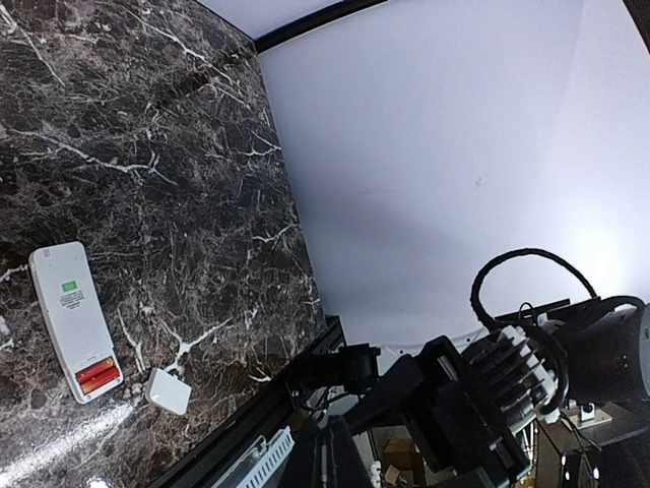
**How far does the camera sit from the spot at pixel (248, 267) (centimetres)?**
53.8 centimetres

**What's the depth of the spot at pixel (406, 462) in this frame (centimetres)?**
289.0 centimetres

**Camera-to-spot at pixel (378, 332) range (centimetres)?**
80.1 centimetres

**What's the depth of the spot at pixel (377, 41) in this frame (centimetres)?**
72.3 centimetres

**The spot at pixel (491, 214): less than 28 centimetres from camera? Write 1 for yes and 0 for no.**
0

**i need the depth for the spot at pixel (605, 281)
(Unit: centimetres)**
58.2 centimetres

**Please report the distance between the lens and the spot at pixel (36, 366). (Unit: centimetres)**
20.9 centimetres

